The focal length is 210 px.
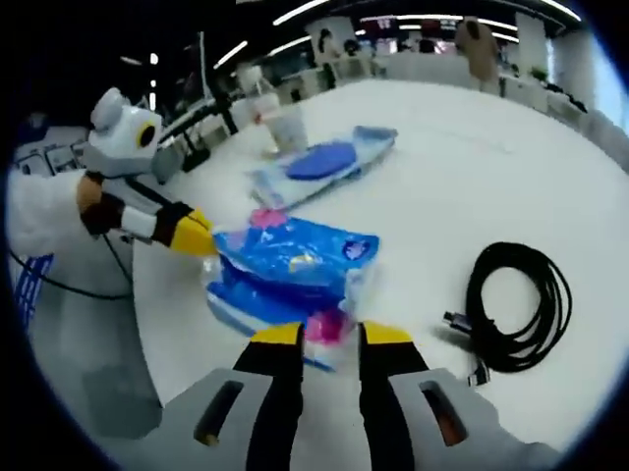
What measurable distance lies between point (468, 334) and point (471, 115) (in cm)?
50.8

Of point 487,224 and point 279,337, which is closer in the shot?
point 279,337

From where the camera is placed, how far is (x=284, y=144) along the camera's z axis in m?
0.319

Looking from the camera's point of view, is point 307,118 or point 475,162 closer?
point 475,162

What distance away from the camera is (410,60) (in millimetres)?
728

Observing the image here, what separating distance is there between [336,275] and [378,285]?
1.64 inches

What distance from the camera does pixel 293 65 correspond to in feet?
11.703

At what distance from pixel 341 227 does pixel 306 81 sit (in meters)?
4.390

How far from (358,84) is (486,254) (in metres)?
0.975

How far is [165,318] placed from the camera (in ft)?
0.543

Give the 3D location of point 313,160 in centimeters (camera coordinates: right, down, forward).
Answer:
(-1.9, -10.0, 29.0)

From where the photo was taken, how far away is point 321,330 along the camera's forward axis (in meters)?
0.132

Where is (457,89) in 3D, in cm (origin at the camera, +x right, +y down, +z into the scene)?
(53.1, -56.5, 57.3)

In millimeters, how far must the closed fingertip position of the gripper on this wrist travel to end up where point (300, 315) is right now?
33

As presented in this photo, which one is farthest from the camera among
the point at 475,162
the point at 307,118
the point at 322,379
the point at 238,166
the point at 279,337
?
the point at 307,118

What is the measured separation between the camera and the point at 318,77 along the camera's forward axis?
3239 mm

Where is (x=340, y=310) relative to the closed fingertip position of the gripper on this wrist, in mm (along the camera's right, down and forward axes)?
(-2, -1, 5)

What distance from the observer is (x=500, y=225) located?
157mm

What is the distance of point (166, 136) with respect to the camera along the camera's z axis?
40.3cm

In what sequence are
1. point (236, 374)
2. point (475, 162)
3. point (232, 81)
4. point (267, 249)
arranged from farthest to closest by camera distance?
1. point (232, 81)
2. point (475, 162)
3. point (267, 249)
4. point (236, 374)

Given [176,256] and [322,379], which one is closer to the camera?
[322,379]

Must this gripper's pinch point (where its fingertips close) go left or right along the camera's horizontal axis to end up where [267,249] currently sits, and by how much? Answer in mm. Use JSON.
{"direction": "left", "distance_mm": 58}

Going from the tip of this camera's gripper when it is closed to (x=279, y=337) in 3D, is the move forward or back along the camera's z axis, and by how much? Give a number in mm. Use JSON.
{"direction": "back", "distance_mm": 42}

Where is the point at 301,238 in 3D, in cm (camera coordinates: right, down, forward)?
(-2.0, 0.8, 16.7)

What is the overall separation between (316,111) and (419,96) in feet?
1.078

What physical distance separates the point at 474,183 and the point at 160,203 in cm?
33.7

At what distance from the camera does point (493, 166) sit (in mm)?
218
